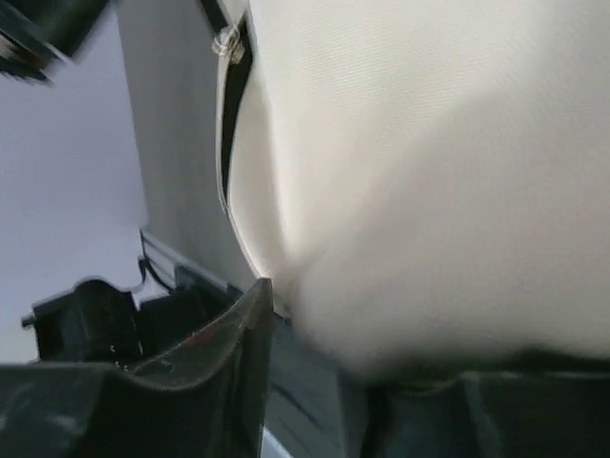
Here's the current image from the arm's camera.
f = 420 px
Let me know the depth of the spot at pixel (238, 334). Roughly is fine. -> Looks like 9 centimeters.
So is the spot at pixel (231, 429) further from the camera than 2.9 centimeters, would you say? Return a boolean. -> True
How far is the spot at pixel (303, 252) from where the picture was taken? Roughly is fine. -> Roughly 16 centimeters.
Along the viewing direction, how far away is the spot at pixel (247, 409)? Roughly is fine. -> 9 centimeters from the camera.
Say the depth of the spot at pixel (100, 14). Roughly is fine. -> Approximately 20 centimeters.
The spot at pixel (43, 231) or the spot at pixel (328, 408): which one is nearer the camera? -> The spot at pixel (328, 408) is the nearer one.
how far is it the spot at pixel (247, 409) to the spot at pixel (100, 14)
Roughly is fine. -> 19 centimeters
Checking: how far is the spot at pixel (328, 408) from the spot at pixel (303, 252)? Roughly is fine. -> Straight line: 16 centimeters.
